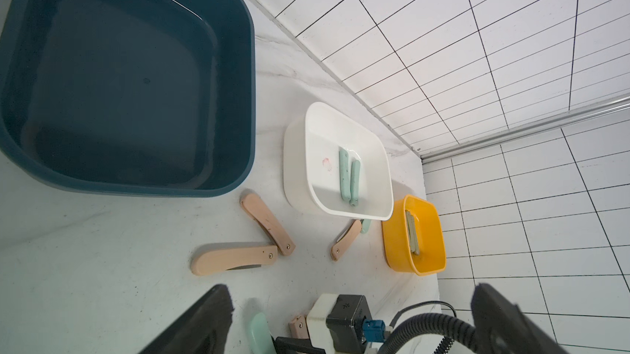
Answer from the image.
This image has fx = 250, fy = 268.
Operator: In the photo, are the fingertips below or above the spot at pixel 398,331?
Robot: In the photo, the fingertips are above the spot at pixel 398,331.
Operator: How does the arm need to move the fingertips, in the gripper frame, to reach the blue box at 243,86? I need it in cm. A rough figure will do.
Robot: 12 cm to the left, 2 cm up and 23 cm forward in the hand's frame.
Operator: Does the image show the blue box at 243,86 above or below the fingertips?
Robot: The blue box at 243,86 appears above the fingertips in the image.
